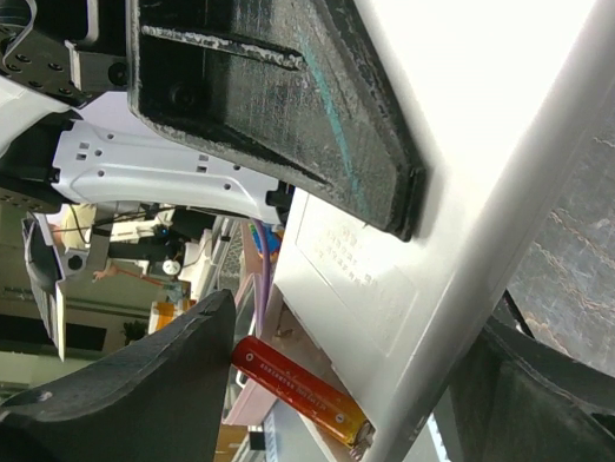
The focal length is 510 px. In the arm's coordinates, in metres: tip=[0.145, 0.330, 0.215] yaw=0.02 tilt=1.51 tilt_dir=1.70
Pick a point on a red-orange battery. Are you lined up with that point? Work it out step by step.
Red-orange battery: pixel (326, 407)
Where the gripper would land, going straight down: (335, 299)
Gap right in the picture ≈ 0.003 m
Gap up in the picture ≈ -0.032 m
Picture right, in the arm's axes = (cos(yaw), sin(yaw)) = (cos(0.02), sin(0.02)) = (1.000, 0.020)
Picture up, in the arm's axes = (-sin(yaw), cos(yaw)) = (-0.020, 1.000)
Move = gap right × picture right + gap up × picture up = 0.003 × (1.000, 0.020) + (-0.032) × (-0.020, 1.000) = (0.004, -0.032) m
Goal = tip + move = (0.145, 0.330) + (0.004, -0.032) = (0.149, 0.298) m
Distance to move = √(0.004² + (-0.032)²) = 0.032 m
Lined up (within 0.02 m)? 0.032 ≥ 0.02, so no
